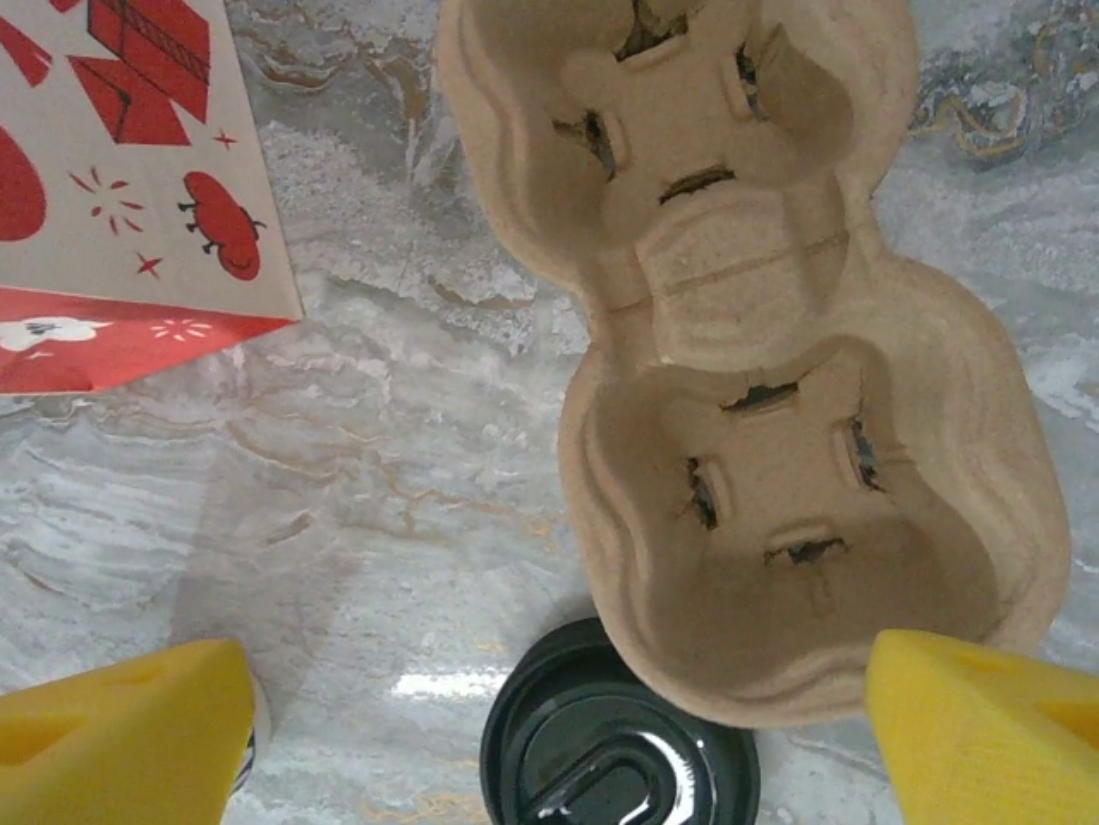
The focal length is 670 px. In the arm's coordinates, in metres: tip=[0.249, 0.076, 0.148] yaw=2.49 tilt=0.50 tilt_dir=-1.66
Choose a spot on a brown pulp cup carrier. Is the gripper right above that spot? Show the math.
Brown pulp cup carrier: at (807, 464)
Going straight down, the gripper lands at: (642, 549)
Gap right in the picture ~ 0.042 m
Gap up in the picture ~ 0.017 m
Picture right, in the arm's axes = (cos(yaw), sin(yaw)) = (cos(2.49), sin(2.49)) = (-0.795, 0.606)
Picture up, in the arm's axes = (-sin(yaw), cos(yaw)) = (-0.606, -0.795)
Move = gap right * picture right + gap up * picture up = 0.042 * (-0.795, 0.606) + 0.017 * (-0.606, -0.795) = (-0.044, 0.012) m
Target = tip + move = (0.249, 0.076) + (-0.044, 0.012) = (0.205, 0.088) m
Distance to move = sqrt((-0.044)**2 + 0.012**2) = 0.046 m
Lined up (within 0.02 m)? 0.046 >= 0.02, so no
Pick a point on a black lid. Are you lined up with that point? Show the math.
Black lid: at (581, 746)
Going straight down, the gripper lands at: (642, 549)
Gap right in the picture ~ -0.024 m
Gap up in the picture ~ -0.069 m
Picture right, in the arm's axes = (cos(yaw), sin(yaw)) = (cos(2.49), sin(2.49)) = (-0.795, 0.606)
Picture up, in the arm's axes = (-sin(yaw), cos(yaw)) = (-0.606, -0.795)
Move = gap right * picture right + gap up * picture up = -0.024 * (-0.795, 0.606) + (-0.069) * (-0.606, -0.795) = (0.061, 0.040) m
Target = tip + move = (0.249, 0.076) + (0.061, 0.040) = (0.310, 0.116) m
Distance to move = sqrt(0.061**2 + 0.040**2) = 0.073 m
Lined up (within 0.02 m)? 0.073 >= 0.02, so no
